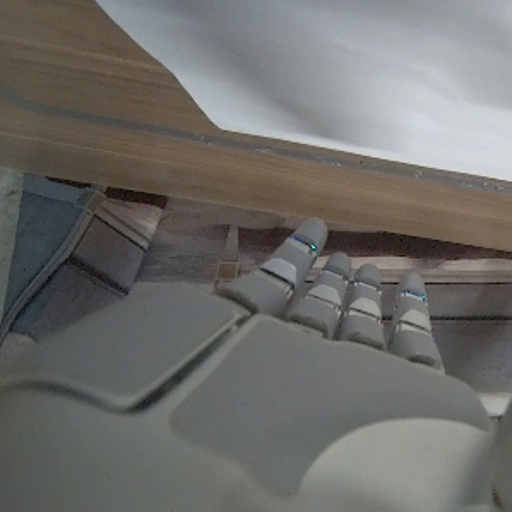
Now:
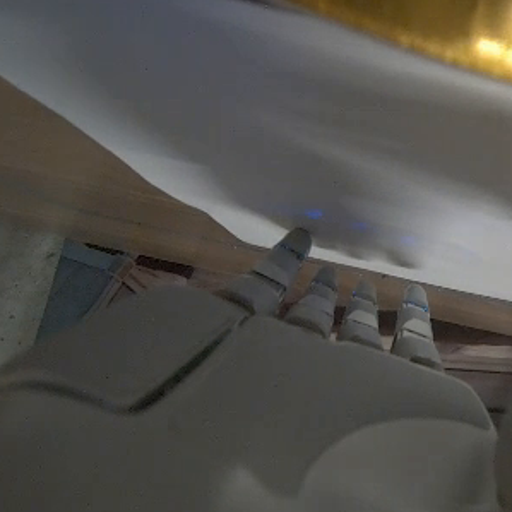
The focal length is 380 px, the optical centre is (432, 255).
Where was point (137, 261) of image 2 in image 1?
[107, 193]
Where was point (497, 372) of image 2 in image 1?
[477, 283]
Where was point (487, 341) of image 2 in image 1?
[467, 255]
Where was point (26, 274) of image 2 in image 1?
out of view
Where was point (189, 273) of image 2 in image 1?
[163, 202]
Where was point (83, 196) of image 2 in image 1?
[46, 79]
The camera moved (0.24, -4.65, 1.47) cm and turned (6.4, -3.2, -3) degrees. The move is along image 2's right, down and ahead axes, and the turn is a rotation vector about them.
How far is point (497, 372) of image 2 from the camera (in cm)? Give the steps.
Match in image 1: (477, 283)
Lens distortion: small, but non-square pixels can throw off triangulation
Depth ≈ 54.4 cm
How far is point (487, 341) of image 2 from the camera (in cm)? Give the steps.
Match in image 1: (467, 255)
Lens distortion: small, but non-square pixels can throw off triangulation
Depth ≈ 55.2 cm
